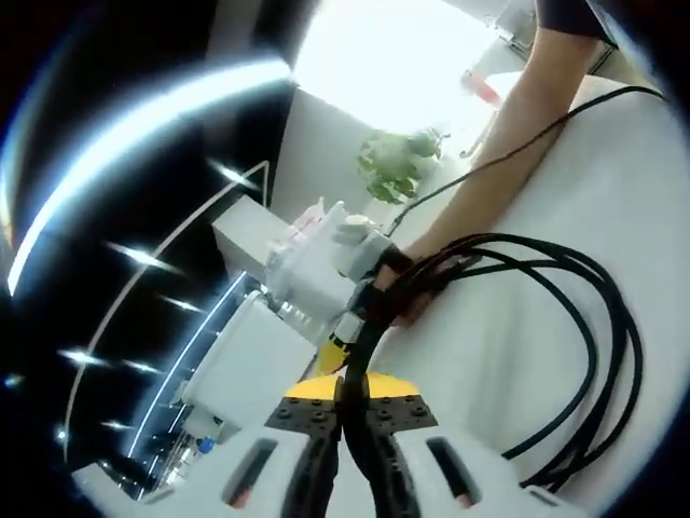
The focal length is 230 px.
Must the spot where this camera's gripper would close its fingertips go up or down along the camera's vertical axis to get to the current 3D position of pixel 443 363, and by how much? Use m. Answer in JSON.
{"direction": "down", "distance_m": 0.032}

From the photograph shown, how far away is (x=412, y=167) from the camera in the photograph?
86.6 centimetres

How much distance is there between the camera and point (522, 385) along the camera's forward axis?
0.280ft

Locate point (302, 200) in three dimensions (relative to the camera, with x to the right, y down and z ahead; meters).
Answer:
(-0.865, -1.073, 3.704)

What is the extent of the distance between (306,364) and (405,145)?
88.0 centimetres

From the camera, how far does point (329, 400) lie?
0.255 feet

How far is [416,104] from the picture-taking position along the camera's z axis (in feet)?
6.263

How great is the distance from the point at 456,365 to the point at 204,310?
16.577 feet

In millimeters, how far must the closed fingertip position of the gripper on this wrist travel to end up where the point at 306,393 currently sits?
45

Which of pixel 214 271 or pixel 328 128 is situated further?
pixel 214 271

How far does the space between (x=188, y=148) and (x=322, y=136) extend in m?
1.723

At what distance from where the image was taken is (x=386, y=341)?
306mm

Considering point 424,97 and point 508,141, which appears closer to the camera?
point 508,141

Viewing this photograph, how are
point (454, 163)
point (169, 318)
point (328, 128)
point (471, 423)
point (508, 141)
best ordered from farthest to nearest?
point (169, 318)
point (328, 128)
point (454, 163)
point (508, 141)
point (471, 423)

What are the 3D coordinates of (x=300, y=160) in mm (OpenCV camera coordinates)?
(-800, -1553, 3122)

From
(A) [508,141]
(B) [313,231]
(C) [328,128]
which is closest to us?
(A) [508,141]

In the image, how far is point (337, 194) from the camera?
10.807 feet

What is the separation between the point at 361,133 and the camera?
2430mm

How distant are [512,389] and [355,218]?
0.779 ft

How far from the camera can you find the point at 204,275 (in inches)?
135.99

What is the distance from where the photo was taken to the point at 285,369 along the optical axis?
596mm

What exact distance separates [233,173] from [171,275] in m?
1.785

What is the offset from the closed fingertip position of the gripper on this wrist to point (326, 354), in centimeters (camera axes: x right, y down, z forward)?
(-2.9, 5.4, 12.2)

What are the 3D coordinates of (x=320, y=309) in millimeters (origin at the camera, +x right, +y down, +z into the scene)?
(-111, 157, 764)

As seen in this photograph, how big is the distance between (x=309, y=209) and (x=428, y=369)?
2.692 feet

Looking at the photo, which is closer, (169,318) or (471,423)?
(471,423)

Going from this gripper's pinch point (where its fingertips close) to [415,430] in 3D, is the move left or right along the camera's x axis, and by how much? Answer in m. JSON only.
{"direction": "right", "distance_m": 0.022}
